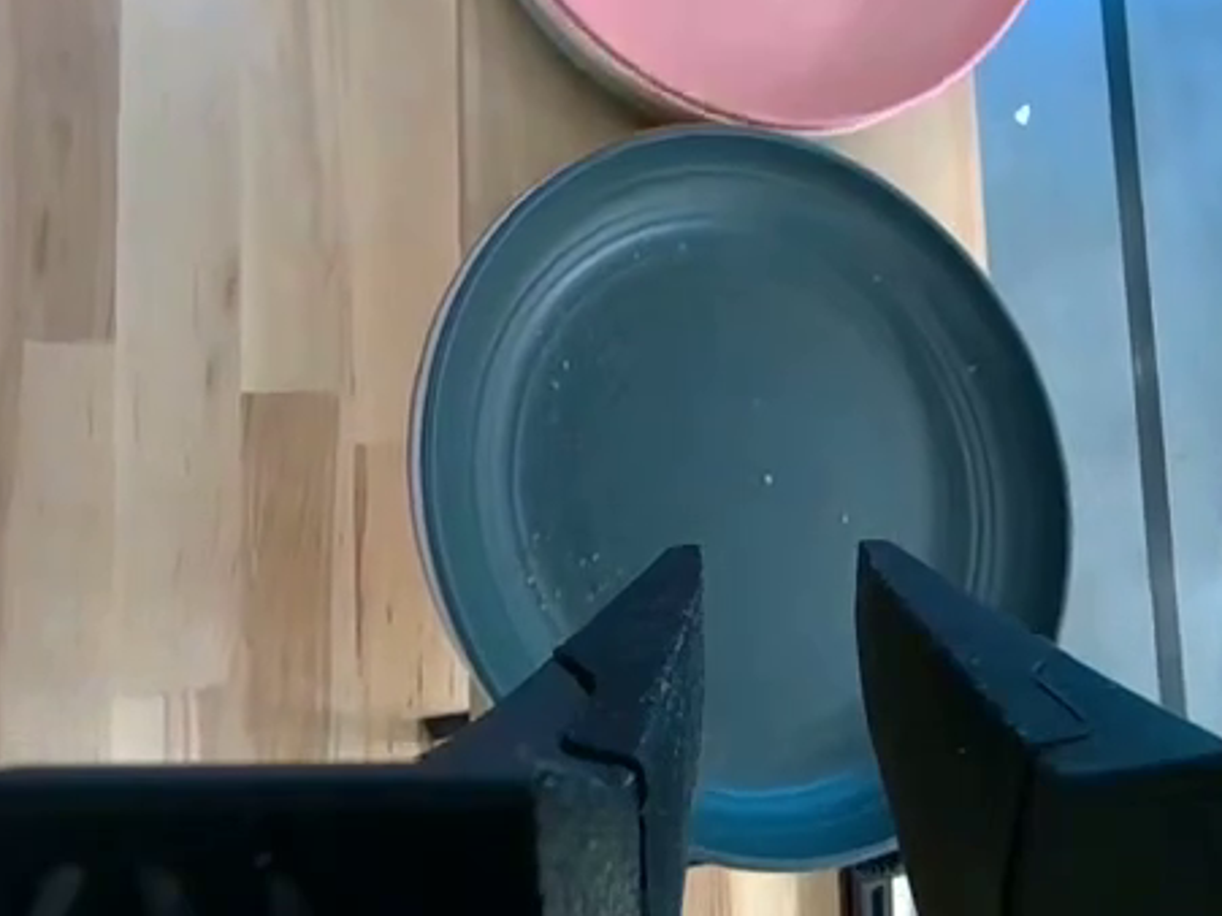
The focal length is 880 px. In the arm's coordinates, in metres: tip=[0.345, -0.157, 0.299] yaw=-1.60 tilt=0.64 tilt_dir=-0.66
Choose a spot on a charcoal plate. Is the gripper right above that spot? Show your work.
Charcoal plate: pixel (749, 456)
Where the gripper would land: (554, 568)
Error right in the picture ≈ 0.058 m
Error up in the picture ≈ 0.032 m
Picture right, in the arm's axes = (cos(yaw), sin(yaw)) = (cos(-1.60), sin(-1.60)) = (-0.029, -1.000)
Picture up, in the arm's axes = (-sin(yaw), cos(yaw)) = (1.000, -0.029)
Move = error right × picture right + error up × picture up = 0.058 × (-0.029, -1.000) + 0.032 × (1.000, -0.029) = (0.030, -0.059) m
New position = tip + move = (0.345, -0.157) + (0.030, -0.059) = (0.375, -0.216) m
Length of the move = √(0.030² + (-0.059)²) = 0.066 m
Lined up (within 0.02 m)? 0.066 ≥ 0.02, so no
